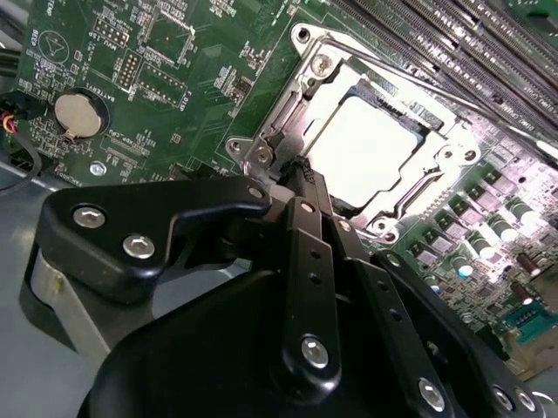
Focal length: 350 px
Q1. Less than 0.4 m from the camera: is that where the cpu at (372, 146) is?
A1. yes

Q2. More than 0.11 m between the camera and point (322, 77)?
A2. yes

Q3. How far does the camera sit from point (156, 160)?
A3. 0.168 m

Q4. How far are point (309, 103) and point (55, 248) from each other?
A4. 0.108 m

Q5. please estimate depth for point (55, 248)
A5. 0.071 m

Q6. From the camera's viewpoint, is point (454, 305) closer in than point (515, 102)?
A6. no

